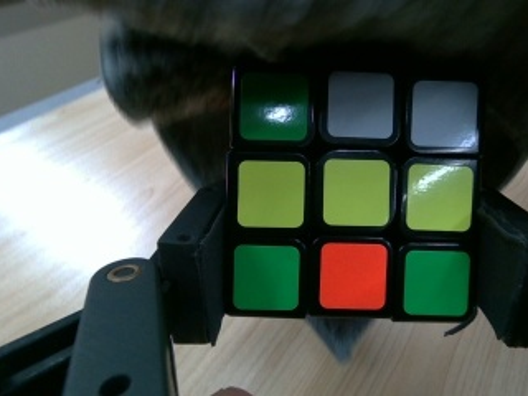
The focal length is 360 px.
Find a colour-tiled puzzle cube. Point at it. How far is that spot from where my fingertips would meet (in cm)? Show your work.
Where the fingertips would meet: at (338, 204), depth ≈ 11.2 cm
Colour-tiled puzzle cube: at (353, 160), depth ≈ 8.4 cm
Forward = object depth - fingertip depth = 8.4 - 11.2 = -2.8 cm
Right of the fingertips ≈ 0.1 cm
Down from the fingertips ≈ -1.1 cm
Distance = √(forward² + right² + down²) = √((-2.8)² + 0.1² + (-1.1)²) = 3.0 cm
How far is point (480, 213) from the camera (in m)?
0.083
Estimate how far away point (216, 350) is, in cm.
17.0
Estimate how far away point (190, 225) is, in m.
0.078
